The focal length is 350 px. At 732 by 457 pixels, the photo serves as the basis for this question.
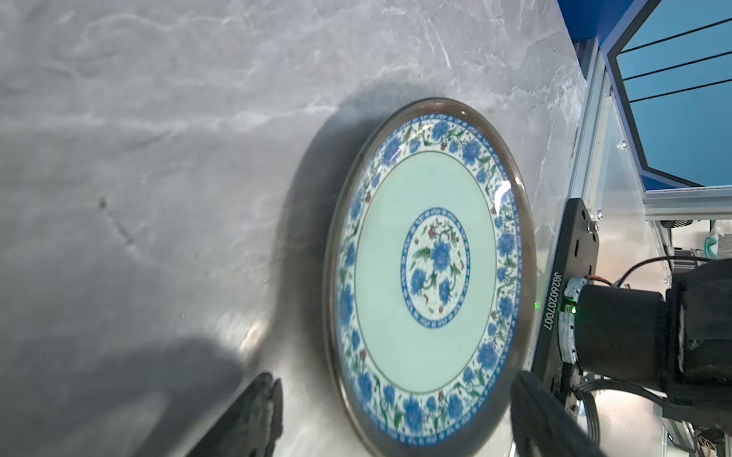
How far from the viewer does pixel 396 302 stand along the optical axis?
151 millimetres

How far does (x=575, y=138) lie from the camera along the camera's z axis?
0.314 metres

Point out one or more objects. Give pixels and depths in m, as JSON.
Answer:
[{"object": "teal patterned plate", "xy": [435, 267], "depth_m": 0.167}]

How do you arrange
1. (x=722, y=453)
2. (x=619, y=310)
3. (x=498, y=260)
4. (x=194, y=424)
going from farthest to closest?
(x=722, y=453), (x=619, y=310), (x=498, y=260), (x=194, y=424)

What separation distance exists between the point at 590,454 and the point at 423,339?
0.096 meters

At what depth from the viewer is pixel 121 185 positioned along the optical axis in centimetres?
9.3

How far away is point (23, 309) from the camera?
0.083m

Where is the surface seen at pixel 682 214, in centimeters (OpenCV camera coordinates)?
(49.4, -2.1, 49.6)

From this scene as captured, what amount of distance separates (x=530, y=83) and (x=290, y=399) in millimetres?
253

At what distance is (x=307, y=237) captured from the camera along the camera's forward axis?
0.127 m

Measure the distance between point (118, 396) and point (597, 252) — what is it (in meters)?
0.369

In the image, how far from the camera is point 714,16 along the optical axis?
0.305 m

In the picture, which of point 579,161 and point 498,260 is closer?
point 498,260

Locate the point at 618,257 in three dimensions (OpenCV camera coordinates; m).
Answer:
(0.312, 0.033, 0.405)

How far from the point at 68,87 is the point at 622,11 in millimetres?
474

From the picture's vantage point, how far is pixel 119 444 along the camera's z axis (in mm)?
95

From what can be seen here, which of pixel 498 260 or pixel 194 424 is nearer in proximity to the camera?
pixel 194 424

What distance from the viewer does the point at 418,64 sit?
16.5 cm
